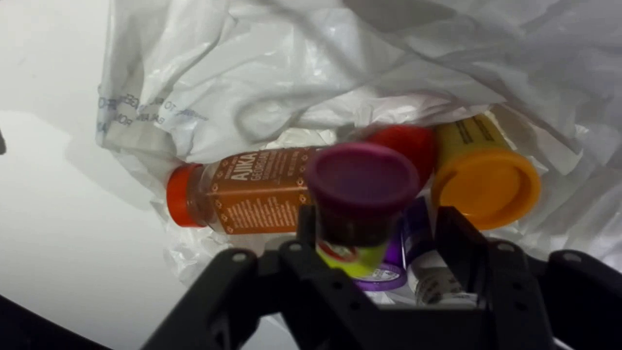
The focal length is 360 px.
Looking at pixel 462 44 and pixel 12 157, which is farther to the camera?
pixel 12 157

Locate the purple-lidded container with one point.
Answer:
[362,186]

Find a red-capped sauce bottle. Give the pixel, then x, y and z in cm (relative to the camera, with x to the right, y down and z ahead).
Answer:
[257,191], at (-3.3, 0.9, 21.4)

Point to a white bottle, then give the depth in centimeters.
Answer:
(430, 274), 20.4 centimeters

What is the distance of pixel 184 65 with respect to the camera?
177 millimetres

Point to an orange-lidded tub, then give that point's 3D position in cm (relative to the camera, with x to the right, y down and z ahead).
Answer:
(486, 186), at (8.7, 0.5, 18.0)

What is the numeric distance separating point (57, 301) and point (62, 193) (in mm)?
216

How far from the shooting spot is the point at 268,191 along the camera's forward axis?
213mm

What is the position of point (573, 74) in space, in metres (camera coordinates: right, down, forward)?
(0.099, -0.039, 0.136)

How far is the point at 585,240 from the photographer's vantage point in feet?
0.682

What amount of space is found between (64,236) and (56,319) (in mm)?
203

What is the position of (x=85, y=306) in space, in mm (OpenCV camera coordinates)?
(-279, 159, 438)

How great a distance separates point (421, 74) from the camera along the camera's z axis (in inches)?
6.34

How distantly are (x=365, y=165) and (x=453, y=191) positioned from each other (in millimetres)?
55

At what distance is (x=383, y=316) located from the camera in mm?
84

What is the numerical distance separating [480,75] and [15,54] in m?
0.268

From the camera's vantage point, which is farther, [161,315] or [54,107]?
[161,315]

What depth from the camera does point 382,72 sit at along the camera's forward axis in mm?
157

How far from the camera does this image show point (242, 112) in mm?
203

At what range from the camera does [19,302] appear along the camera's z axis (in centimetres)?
45.2

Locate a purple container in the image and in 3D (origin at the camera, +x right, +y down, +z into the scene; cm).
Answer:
[384,277], at (4.6, 6.4, 22.9)

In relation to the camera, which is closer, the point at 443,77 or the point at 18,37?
the point at 443,77
